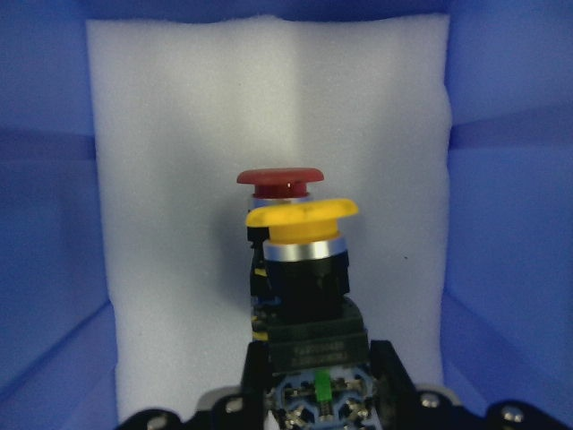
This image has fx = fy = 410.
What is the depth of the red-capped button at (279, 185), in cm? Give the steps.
Actual size ≈ 1.3 cm
Opposite edges: (279, 169), (280, 198)
Apparent size = √((280 − 279)² + (198 − 169)²) = 29 px
Depth = focal length × actual size ÷ apparent size = 410 × 1.3 ÷ 29 = 18.4 cm
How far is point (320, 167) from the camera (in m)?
0.213
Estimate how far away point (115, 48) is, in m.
0.203
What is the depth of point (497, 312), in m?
0.175
